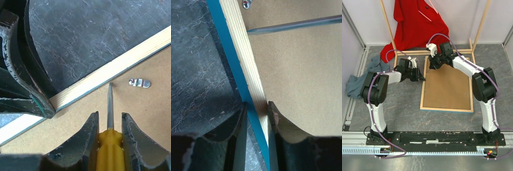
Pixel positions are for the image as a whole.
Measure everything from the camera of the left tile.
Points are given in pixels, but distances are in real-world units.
Q: Could you work out the distance between point x=163, y=133 and point x=79, y=77?
A: 11.1 cm
Q: I need the depth offset of point x=79, y=77 relative to point x=163, y=133, please.
A: 3.6 cm
Q: distance camera point x=38, y=102
A: 20.5 cm
Q: Not the pixel distance, the real one: how far is point x=129, y=83 from the small metal clip at x=139, y=83?
A: 1.1 cm
Q: How much distance separates the camera from the small metal clip at x=139, y=83?
A: 21.3 cm
Q: Does the camera see point x=106, y=71 at a greater distance than point x=2, y=56?
A: yep
